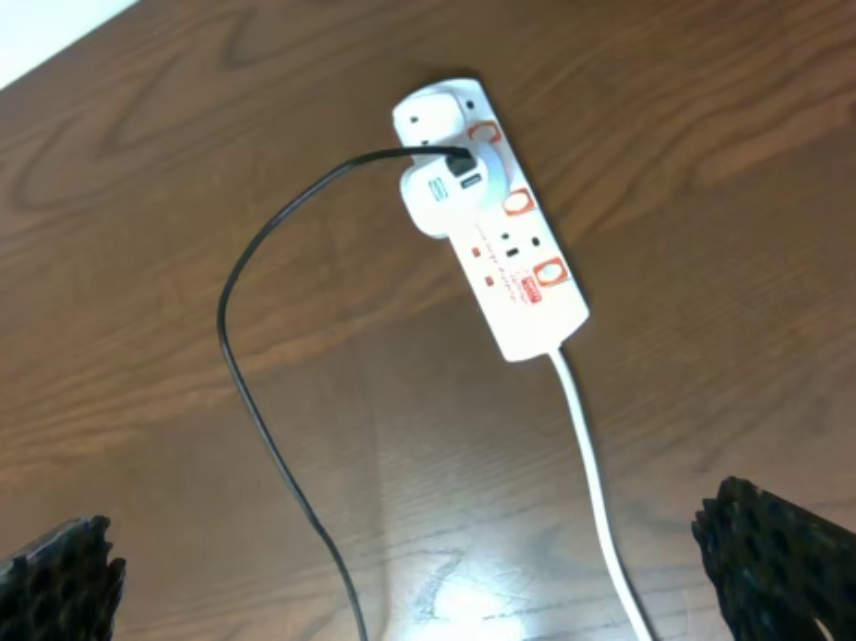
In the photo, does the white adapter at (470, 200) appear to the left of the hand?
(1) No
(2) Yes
(1) No
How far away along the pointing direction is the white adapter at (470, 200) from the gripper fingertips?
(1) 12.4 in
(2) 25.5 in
(1) 12.4 in
